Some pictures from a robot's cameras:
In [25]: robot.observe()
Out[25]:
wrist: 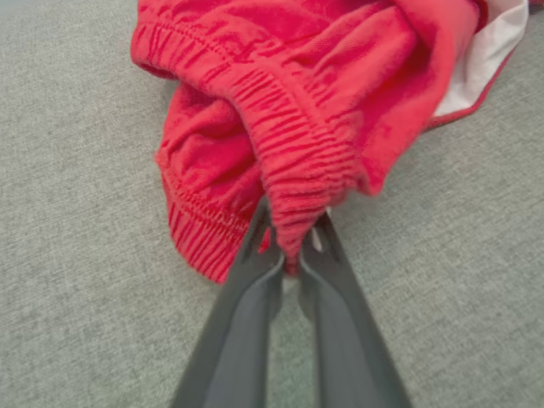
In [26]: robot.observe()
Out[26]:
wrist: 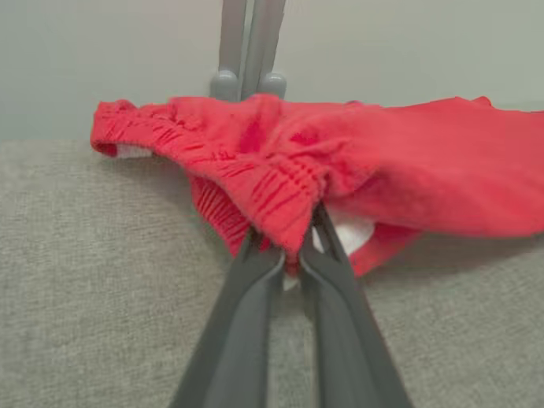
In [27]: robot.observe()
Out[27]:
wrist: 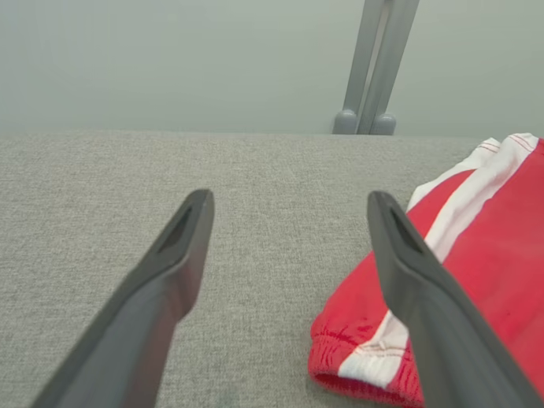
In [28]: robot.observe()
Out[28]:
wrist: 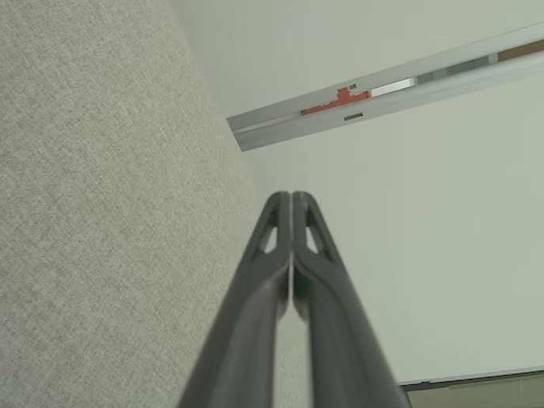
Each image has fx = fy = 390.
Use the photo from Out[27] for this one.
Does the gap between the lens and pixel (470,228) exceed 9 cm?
yes

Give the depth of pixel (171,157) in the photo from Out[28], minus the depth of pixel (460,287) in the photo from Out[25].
16.0 cm

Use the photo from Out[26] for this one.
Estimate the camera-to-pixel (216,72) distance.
around 50.3 cm

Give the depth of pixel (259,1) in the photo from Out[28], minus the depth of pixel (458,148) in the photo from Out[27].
25.9 cm

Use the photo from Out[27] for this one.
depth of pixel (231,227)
around 24.6 cm

